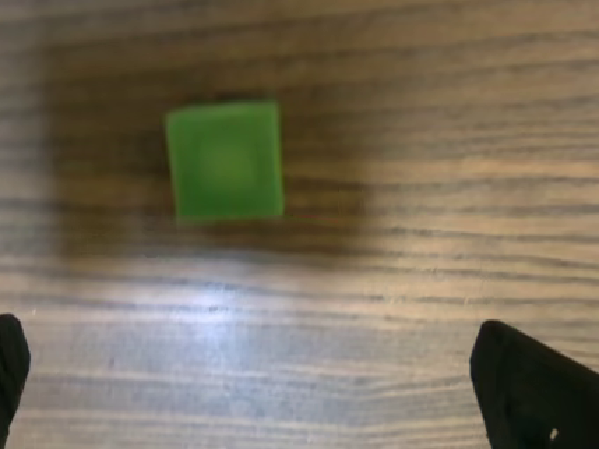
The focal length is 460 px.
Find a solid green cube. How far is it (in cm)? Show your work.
Position in the image: (222, 134)
Endpoints: (221, 104), (228, 218)
Span in pixels = sqrt((228 - 221)**2 + (218 - 104)**2) = 114 px
Physical span ~ 2.8 cm
Distance from the camera = focal length * physical span / span in pixels = 460 * 2.8 / 114 = 11.3 cm
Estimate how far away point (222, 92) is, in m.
0.13
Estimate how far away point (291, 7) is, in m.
0.13
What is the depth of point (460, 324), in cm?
14.8
